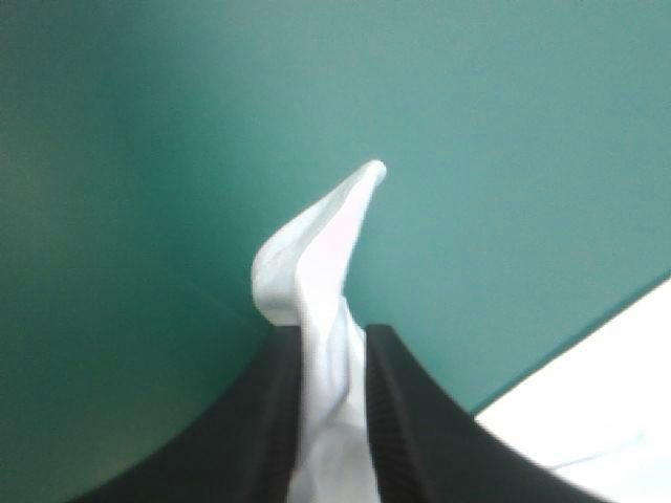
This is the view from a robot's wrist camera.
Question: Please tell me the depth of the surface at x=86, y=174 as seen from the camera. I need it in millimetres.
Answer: Roughly 239mm.

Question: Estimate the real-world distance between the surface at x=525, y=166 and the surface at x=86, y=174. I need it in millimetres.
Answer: Just about 201mm.

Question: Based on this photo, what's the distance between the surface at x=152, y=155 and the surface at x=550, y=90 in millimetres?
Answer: Straight line: 188mm.

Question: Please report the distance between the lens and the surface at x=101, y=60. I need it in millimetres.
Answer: 250mm.

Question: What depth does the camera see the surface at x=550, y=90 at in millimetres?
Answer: Approximately 244mm.

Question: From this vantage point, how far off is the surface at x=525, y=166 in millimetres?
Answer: The camera is 238mm from the surface at x=525, y=166.

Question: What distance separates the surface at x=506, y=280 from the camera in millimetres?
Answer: It's roughly 229mm from the lens.

